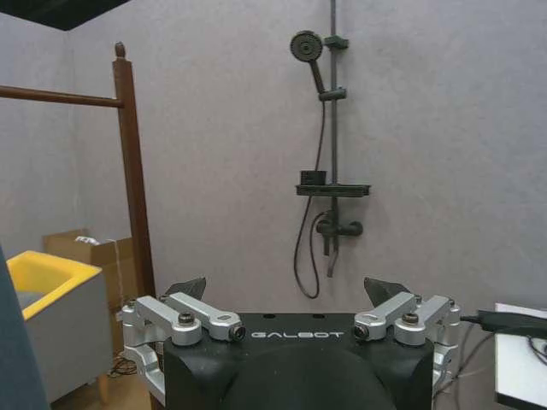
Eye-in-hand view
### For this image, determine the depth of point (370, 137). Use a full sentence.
The camera sees point (370, 137) at a depth of 1294 millimeters.

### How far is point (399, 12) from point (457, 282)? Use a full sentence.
Measured in 3D, the distance from point (399, 12) to point (457, 282) is 983 millimeters.

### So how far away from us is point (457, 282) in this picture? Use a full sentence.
Point (457, 282) has a depth from the camera of 1192 millimeters.

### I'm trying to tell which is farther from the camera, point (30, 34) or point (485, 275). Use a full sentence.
For point (30, 34) versus point (485, 275), the deeper object is point (30, 34).

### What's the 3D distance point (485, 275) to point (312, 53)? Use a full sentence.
In the real scene, point (485, 275) and point (312, 53) are separated by 979 millimeters, point to point.

